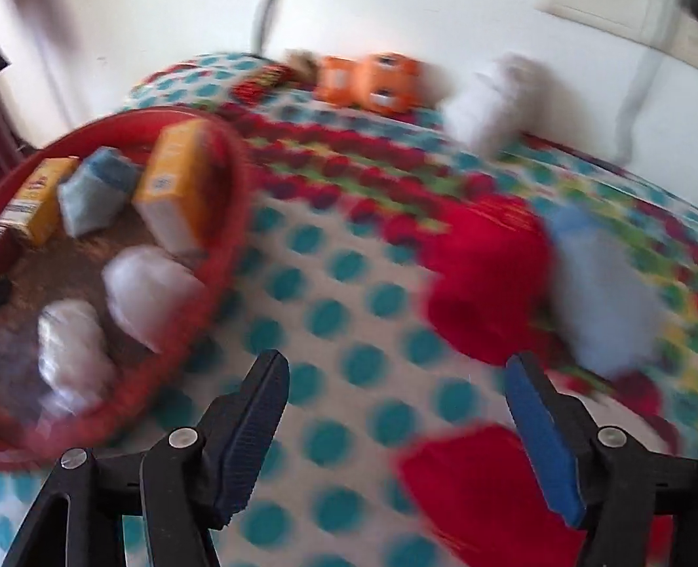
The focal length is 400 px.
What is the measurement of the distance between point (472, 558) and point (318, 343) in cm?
13.3

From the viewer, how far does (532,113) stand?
0.952 ft

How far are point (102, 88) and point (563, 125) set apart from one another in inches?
32.81

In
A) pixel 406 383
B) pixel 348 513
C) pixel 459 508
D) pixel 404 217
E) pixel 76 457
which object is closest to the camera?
pixel 76 457

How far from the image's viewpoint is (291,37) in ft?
1.176

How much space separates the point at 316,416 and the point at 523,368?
0.395ft

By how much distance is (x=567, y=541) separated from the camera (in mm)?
111

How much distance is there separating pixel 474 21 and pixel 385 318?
0.783 ft

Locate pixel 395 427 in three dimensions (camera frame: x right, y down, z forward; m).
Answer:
(0.021, 0.070, 0.186)

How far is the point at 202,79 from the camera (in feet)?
1.207

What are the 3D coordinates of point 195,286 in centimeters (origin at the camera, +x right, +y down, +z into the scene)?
(-8.0, 0.2, 19.9)

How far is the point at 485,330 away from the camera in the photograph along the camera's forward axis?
176 mm

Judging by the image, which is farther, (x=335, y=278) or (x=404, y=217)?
(x=404, y=217)

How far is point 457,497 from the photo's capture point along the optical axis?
0.124 m

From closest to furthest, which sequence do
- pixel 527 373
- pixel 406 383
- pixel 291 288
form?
pixel 527 373
pixel 406 383
pixel 291 288

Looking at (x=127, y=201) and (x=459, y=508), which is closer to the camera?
(x=459, y=508)

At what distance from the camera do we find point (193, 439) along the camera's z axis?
7.7 centimetres

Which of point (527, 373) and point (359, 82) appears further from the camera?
point (359, 82)

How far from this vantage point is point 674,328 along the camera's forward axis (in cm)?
19.2

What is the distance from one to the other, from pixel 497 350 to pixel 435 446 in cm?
6.3

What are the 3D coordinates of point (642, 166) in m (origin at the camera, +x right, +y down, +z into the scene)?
(0.244, -0.096, 0.262)

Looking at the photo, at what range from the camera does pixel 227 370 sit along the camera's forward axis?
0.210 m

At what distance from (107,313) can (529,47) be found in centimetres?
36.1
